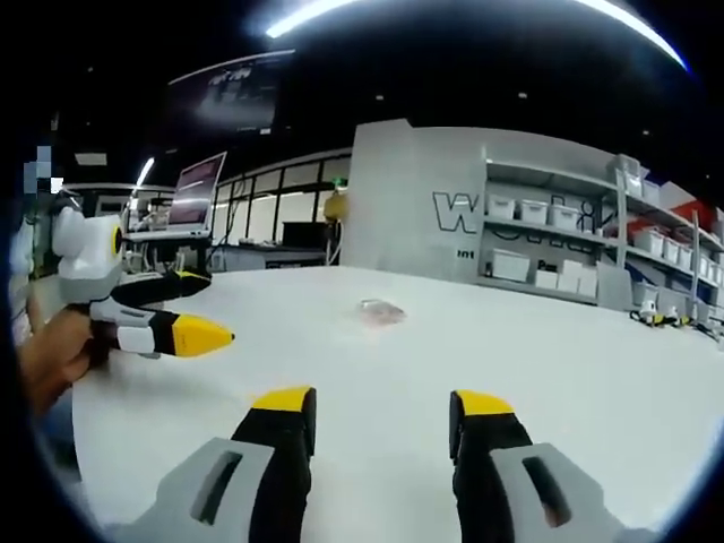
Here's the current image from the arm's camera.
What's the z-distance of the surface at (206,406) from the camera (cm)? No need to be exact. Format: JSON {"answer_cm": 13}
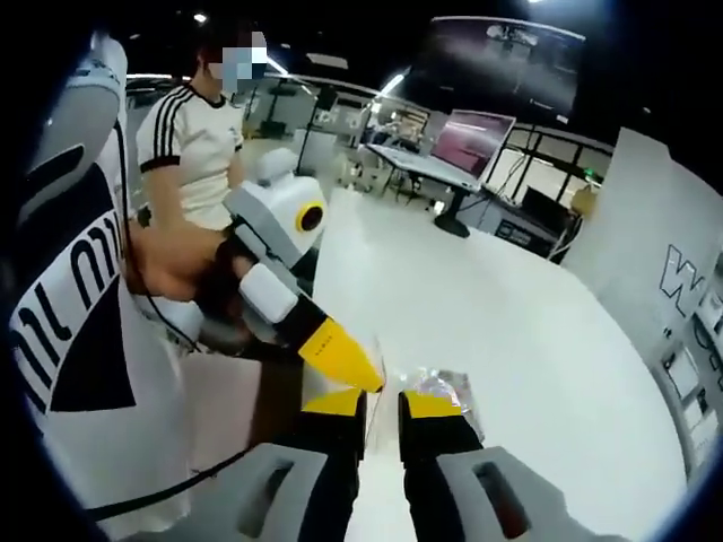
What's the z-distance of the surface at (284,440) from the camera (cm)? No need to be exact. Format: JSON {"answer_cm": 6}
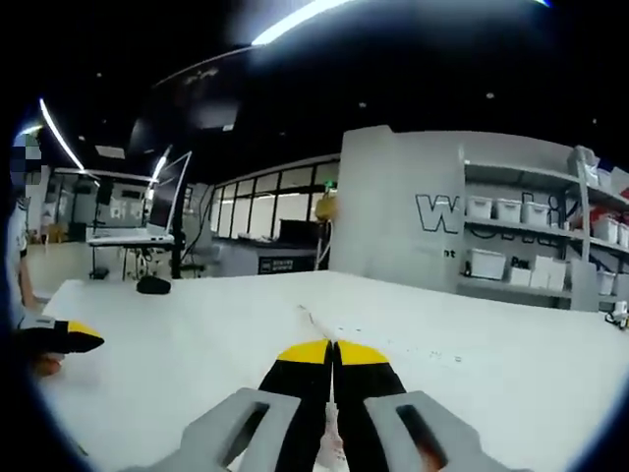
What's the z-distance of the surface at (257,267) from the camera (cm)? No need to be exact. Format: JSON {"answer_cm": 210}
